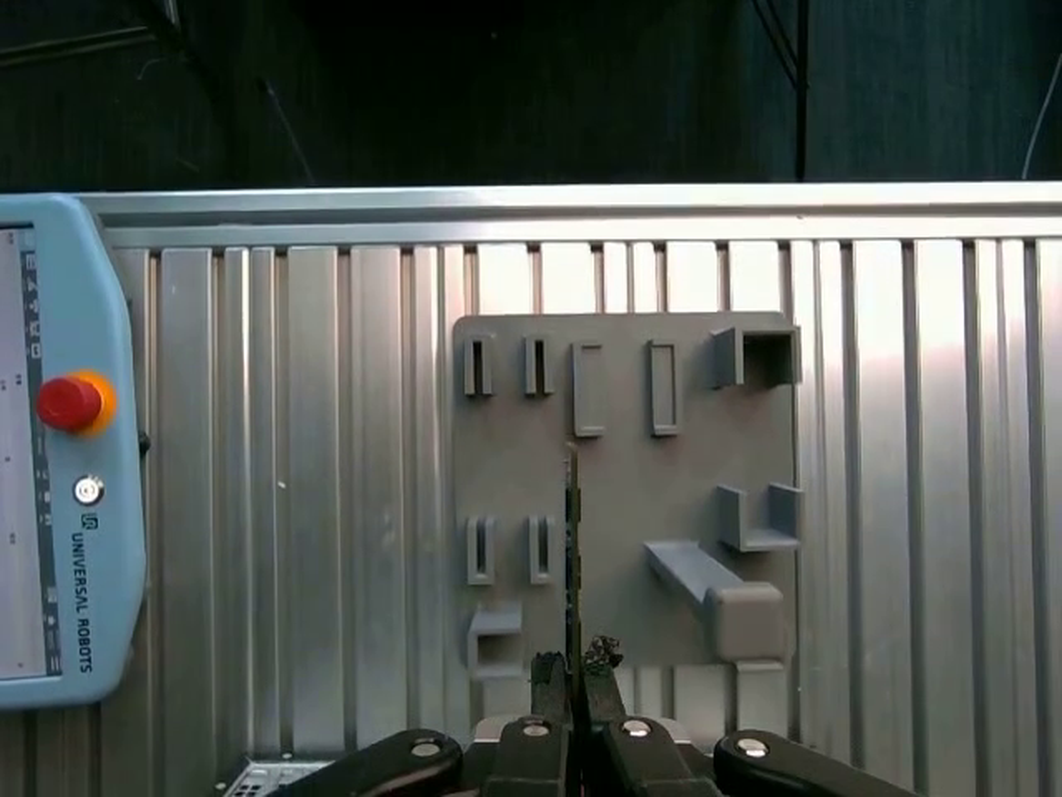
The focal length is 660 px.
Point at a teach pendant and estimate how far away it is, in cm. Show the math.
Pixel: (52, 497)
Endpoints: (73, 198), (73, 704)
Span in pixels = 704 - 198 = 506 px
Real span ≈ 29.0 cm
Distance from the camera = focal length × real span / span in pixels = 660 × 29.0 / 506 = 37.8 cm
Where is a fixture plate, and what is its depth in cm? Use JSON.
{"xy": [623, 484], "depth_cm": 40.4}
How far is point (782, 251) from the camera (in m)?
0.419
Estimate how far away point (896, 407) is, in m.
0.412
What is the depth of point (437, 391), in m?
0.409
